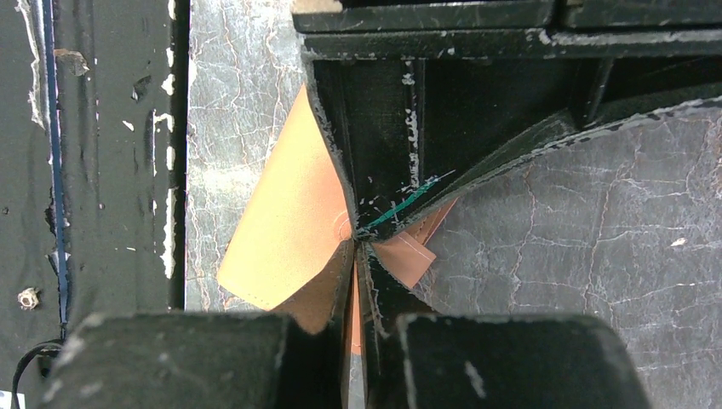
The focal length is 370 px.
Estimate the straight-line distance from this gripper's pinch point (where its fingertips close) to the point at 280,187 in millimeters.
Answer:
39

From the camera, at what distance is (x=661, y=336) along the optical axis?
16.5 cm

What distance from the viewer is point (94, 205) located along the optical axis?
0.18 meters

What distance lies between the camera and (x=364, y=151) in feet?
0.35

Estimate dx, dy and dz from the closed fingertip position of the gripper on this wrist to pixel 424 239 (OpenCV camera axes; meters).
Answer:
(0.029, -0.003, 0.003)

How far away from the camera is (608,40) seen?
62mm

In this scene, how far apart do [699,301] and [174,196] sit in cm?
24.5

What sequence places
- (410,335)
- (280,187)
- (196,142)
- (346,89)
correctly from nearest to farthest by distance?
(410,335) → (346,89) → (280,187) → (196,142)

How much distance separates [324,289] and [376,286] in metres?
0.01

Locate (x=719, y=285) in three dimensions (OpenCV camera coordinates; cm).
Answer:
(15.6, 3.5, 15.8)

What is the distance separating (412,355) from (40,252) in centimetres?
23.3

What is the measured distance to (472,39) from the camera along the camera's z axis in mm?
65

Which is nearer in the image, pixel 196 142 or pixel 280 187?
pixel 280 187

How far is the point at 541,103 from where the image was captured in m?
0.09

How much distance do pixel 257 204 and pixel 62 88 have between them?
4.52 inches

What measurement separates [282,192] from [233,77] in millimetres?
60

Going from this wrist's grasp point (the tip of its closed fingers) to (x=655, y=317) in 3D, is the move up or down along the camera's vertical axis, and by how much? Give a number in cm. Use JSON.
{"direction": "down", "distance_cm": 3.3}

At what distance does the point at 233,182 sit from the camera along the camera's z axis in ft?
0.57

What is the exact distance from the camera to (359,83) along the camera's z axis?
0.09 metres

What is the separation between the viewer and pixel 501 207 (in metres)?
0.16

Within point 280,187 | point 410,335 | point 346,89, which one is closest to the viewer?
point 410,335

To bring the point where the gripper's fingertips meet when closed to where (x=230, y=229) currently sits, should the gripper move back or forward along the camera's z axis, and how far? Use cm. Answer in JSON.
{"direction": "forward", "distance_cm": 3.0}

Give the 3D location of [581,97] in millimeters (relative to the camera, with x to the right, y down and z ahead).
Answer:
(49, -24, 80)

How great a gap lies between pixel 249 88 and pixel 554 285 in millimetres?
165

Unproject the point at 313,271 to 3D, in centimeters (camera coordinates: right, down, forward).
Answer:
(-1.9, 2.7, 15.2)

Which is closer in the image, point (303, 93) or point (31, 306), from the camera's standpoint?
point (303, 93)
